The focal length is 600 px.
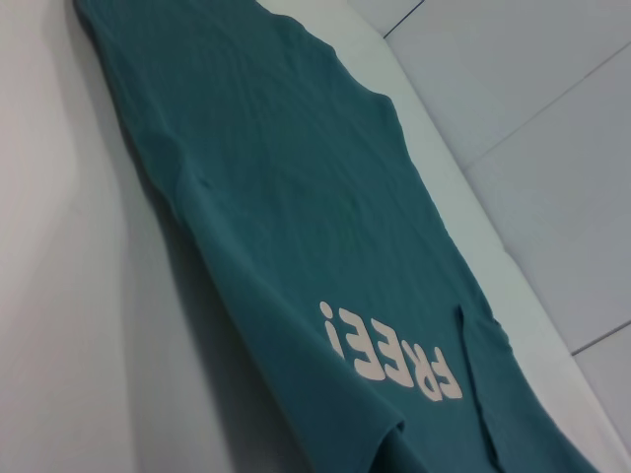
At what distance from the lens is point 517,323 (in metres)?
0.79

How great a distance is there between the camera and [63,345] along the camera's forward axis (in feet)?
0.80

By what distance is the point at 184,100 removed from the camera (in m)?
0.44

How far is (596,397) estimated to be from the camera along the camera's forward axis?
0.88 meters

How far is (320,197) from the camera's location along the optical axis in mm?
516

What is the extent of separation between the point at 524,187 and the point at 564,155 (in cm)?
8.2

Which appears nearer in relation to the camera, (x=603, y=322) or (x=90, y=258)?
(x=90, y=258)

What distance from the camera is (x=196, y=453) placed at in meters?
0.26

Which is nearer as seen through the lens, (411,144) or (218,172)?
(218,172)

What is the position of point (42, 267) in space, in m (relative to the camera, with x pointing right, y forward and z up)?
(-0.113, 0.258, -0.012)

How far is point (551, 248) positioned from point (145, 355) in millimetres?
855

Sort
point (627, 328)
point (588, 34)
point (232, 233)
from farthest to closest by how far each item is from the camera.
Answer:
point (588, 34)
point (627, 328)
point (232, 233)

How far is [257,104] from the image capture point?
53.2cm

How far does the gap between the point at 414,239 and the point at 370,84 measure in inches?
15.91

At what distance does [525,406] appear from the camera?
575 millimetres

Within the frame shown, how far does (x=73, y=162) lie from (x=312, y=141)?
300mm

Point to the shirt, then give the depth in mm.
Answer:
[297,197], 482 mm

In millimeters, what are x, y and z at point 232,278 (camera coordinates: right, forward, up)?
(-40, 311, -20)
